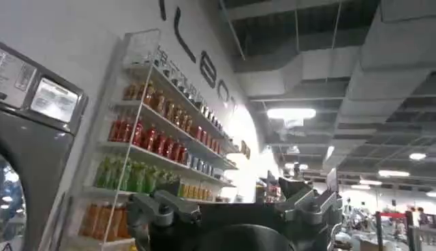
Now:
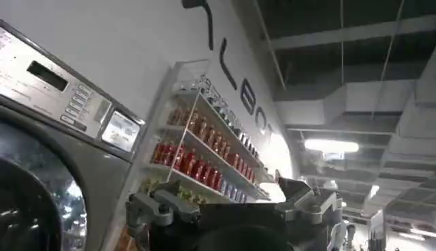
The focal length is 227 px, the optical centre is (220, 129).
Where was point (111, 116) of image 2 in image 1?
[38, 84]
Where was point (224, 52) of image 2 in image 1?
[178, 23]
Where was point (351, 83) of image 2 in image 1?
[305, 52]
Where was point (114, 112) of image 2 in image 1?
[42, 80]
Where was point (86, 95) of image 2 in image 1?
[1, 58]
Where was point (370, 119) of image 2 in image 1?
[325, 86]
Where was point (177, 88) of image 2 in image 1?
[129, 61]
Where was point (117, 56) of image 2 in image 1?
[53, 27]
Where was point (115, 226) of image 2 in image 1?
[76, 209]
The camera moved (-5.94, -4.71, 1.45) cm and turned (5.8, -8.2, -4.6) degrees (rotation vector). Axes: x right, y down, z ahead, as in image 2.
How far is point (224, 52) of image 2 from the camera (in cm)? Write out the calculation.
Same point in image 1: (178, 23)
Lens distortion: small
With the camera's turn undone = (178, 23) rotated by (-5.8, 8.2, 4.6) degrees = (219, 49)
Shift in x = 219 - 224 = -5 px, too small to triangulate
Depth ~ 296.3 cm
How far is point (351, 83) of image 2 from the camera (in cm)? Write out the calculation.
Same point in image 1: (305, 52)
Lens distortion: small
With the camera's turn undone = (305, 52) rotated by (-5.8, 8.2, 4.6) degrees = (347, 81)
Shift in x = 347 - 351 = -4 px, too small to triangulate
Depth ~ 397.1 cm
